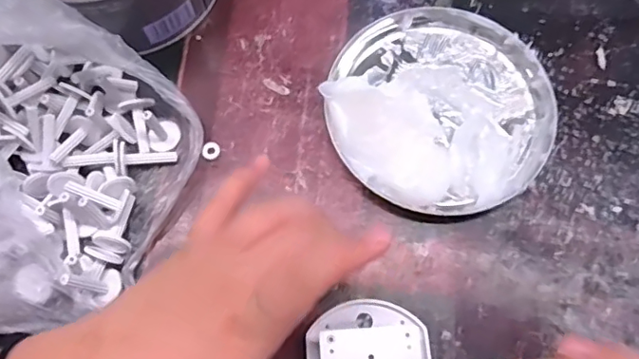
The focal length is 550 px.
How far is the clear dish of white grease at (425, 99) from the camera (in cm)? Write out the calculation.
Edge pixels: (323, 110), (557, 110)
Real size ≈ 13.5 cm
Size in the image = 557 - 323 = 234 px
Depth = focal length · real size / size in the image = 550 · 13.5 / 234 = 31.7 cm
